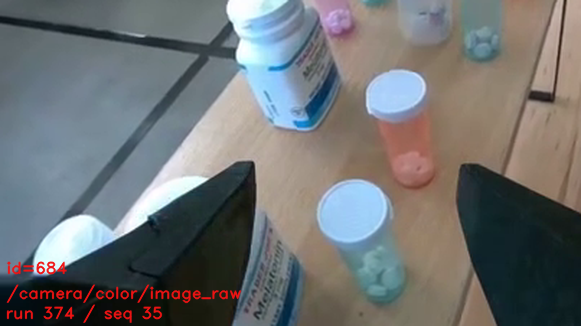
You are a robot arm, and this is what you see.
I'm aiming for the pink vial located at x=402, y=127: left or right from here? right
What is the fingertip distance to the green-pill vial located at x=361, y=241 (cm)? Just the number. 6.1
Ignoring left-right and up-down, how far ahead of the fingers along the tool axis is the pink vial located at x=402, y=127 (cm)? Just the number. 9.4
